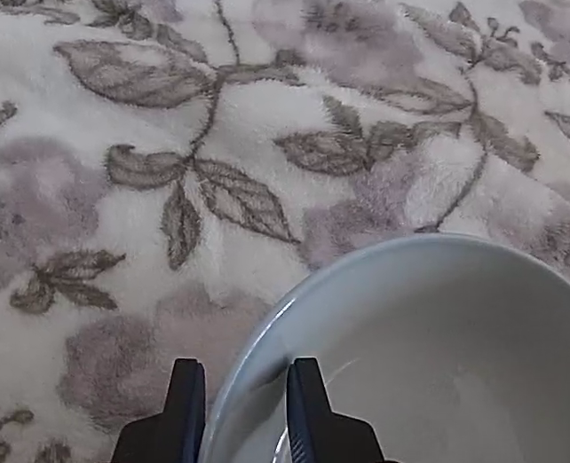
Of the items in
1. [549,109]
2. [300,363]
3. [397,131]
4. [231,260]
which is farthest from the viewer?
[549,109]

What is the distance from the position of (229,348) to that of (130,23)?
0.460 ft

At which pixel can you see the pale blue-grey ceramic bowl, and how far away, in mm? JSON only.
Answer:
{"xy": [428, 406], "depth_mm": 137}

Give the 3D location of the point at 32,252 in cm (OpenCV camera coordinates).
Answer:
(-8.0, 0.7, 16.1)

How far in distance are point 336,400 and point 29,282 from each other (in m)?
0.10

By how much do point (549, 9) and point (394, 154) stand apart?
181 millimetres

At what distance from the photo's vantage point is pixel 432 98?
0.22 m

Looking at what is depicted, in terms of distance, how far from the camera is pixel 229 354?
0.16 m

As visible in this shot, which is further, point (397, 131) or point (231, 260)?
point (397, 131)

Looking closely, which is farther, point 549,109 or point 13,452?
point 549,109

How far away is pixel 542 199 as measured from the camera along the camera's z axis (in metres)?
0.19

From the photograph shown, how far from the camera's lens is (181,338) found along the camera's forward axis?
0.516 ft

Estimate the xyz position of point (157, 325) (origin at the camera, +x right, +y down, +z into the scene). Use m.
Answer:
(-0.038, 0.028, 0.158)

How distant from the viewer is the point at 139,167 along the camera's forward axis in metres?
0.18

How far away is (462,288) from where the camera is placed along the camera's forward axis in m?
0.13

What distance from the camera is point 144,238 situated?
0.558 ft

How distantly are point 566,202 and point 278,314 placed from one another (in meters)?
0.14

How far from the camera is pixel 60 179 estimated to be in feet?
0.57
